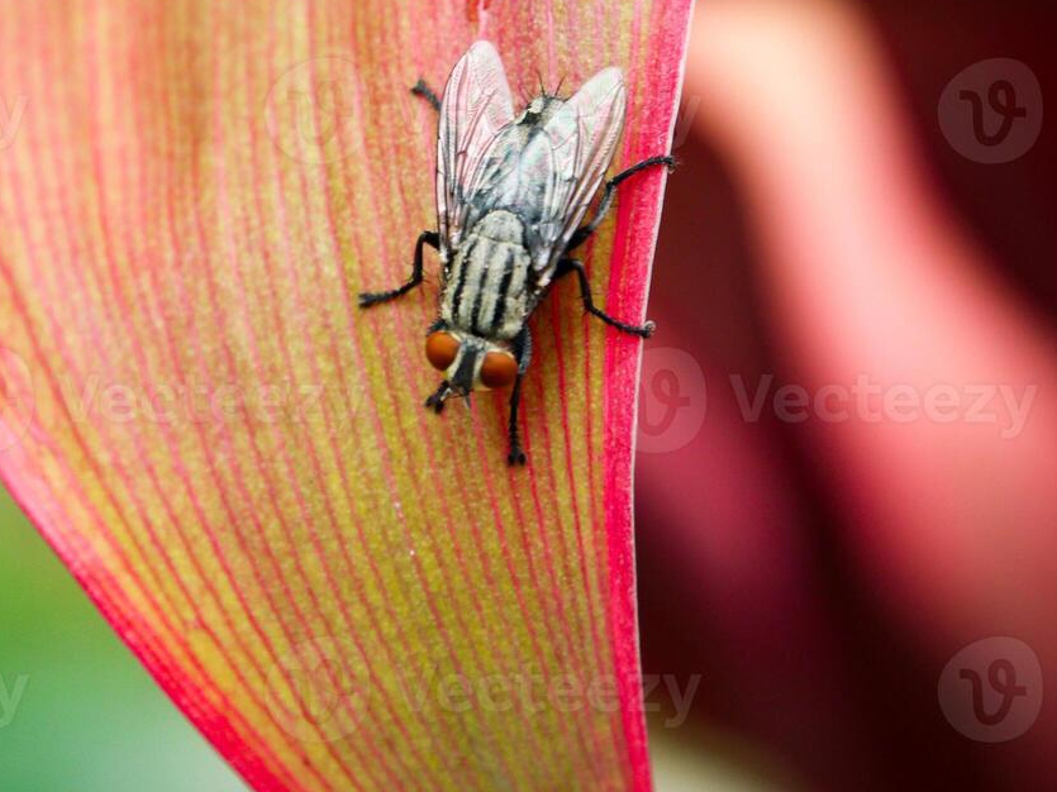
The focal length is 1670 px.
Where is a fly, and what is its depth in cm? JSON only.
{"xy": [510, 219], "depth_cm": 5.6}
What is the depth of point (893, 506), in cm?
6.6
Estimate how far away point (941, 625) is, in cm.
6.7
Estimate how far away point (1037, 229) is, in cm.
6.7
